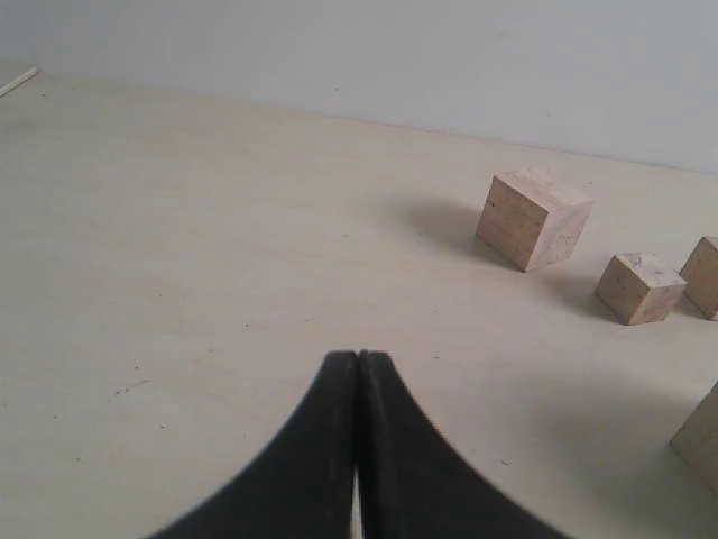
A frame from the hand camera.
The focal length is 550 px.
- est. distance the surface at <573, 51> to the surface at <588, 482>: 472 mm
- the surface at <331, 492> z-depth: 68 mm
- closer: the surface at <573, 51> or the surface at <606, 522>: The surface at <606, 522>
- relative depth the surface at <137, 327> wrt the surface at <588, 482>: 58 mm
- measured depth of the surface at <51, 285>: 379 mm
- the surface at <66, 513> depth from viewpoint: 258 mm
- the surface at <66, 513> → the surface at <137, 327> length: 122 mm
